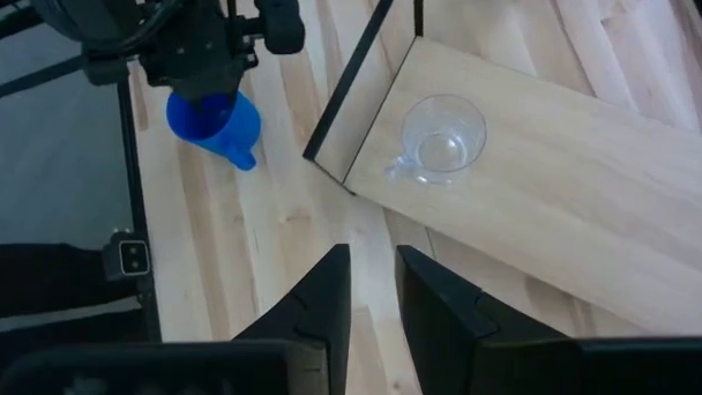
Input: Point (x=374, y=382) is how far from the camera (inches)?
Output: 16.8
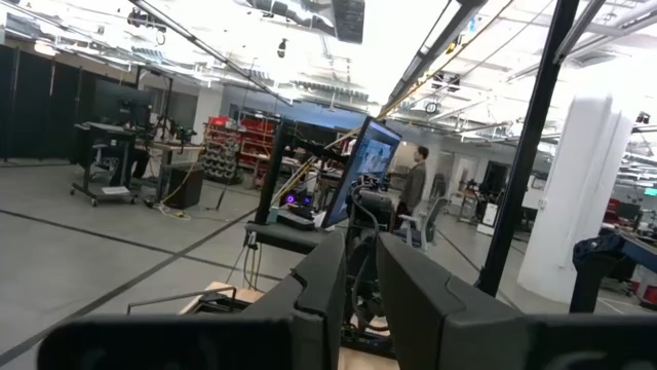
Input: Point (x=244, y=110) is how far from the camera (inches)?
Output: 219.5
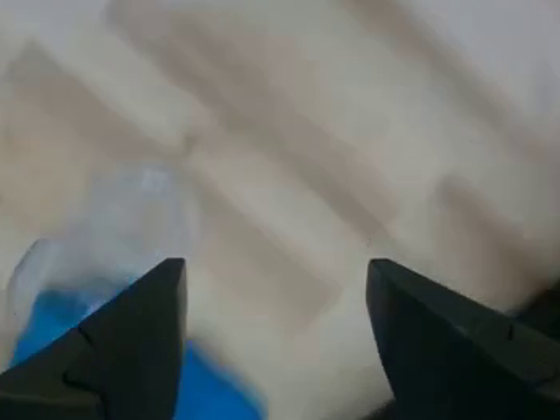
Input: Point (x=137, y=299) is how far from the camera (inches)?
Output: 3.2
